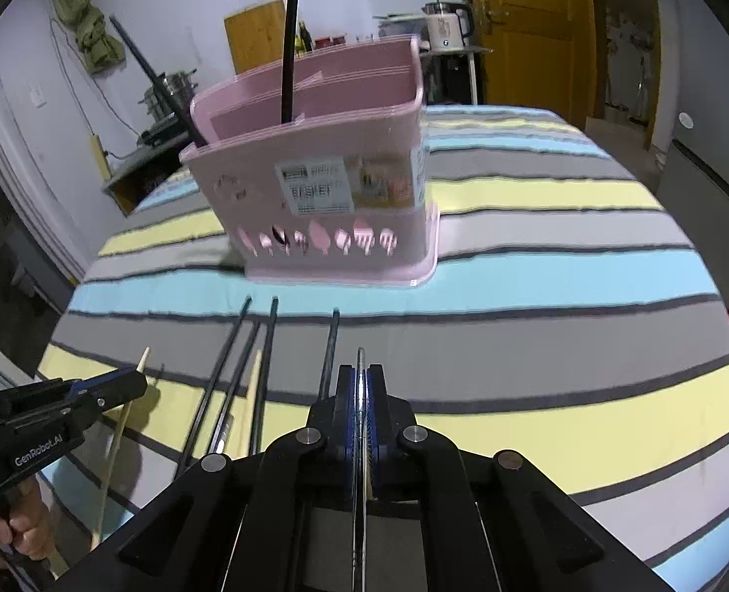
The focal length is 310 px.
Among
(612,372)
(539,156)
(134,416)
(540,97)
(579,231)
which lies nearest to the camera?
(612,372)

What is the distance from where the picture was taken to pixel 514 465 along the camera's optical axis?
0.062 metres

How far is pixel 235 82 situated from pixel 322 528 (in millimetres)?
293

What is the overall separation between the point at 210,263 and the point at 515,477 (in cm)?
26.9

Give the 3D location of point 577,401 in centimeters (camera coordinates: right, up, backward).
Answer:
(10.8, -5.3, -11.9)

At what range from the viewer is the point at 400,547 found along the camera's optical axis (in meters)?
0.099

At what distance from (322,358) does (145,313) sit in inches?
7.41

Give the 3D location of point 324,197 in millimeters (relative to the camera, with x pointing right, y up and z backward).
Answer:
(-21, 52, -155)

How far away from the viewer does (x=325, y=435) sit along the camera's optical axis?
77 mm

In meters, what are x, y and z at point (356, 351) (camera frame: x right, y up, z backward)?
(-0.004, -0.031, -0.167)

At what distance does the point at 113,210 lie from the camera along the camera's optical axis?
1.016m

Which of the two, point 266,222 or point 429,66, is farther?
point 429,66

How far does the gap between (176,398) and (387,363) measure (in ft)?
0.466

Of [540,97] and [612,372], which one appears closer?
[612,372]

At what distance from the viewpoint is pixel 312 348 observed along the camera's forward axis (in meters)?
0.174

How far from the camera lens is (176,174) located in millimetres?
494

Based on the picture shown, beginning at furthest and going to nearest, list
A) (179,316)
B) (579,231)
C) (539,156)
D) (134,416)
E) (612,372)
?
(539,156) → (179,316) → (579,231) → (134,416) → (612,372)

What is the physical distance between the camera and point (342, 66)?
0.545 ft

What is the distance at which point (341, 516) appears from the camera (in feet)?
0.371

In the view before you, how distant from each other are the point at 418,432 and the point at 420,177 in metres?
0.119

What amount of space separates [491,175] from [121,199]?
1.525m

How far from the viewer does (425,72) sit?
1.229 meters

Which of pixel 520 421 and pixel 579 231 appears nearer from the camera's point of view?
pixel 520 421
